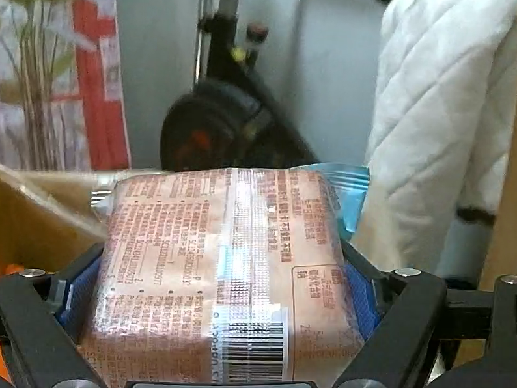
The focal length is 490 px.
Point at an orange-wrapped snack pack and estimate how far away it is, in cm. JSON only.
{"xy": [223, 281], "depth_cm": 11.0}
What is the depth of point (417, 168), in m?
0.651
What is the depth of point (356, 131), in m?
1.291
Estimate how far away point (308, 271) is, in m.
0.112
